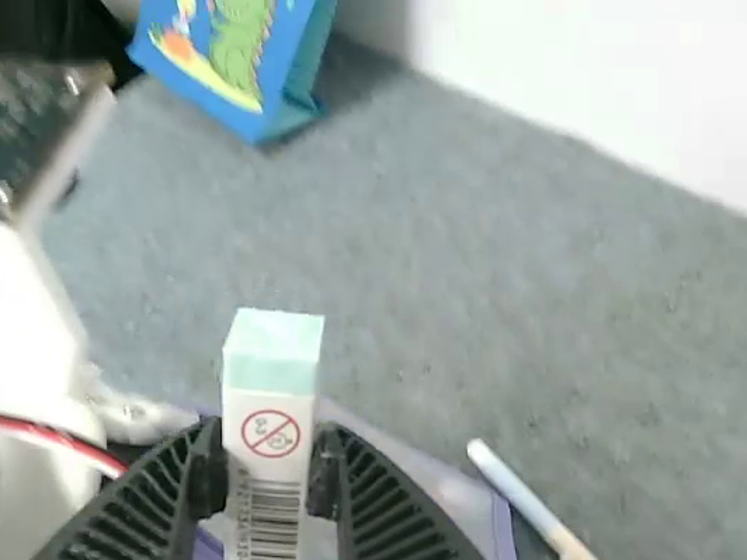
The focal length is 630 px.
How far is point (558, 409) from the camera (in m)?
0.385
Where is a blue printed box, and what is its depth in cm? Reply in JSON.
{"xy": [242, 56], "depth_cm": 54.7}
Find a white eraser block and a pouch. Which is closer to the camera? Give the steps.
White eraser block: pixel (268, 484), depth ≈ 13.0 cm
Pouch: pixel (473, 504), depth ≈ 35.3 cm
Depths: 13.0 < 35.3
Closer to the camera: white eraser block
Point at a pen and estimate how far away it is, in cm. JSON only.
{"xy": [572, 553], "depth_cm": 32.8}
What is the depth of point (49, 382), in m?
0.195
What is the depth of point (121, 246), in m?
0.530
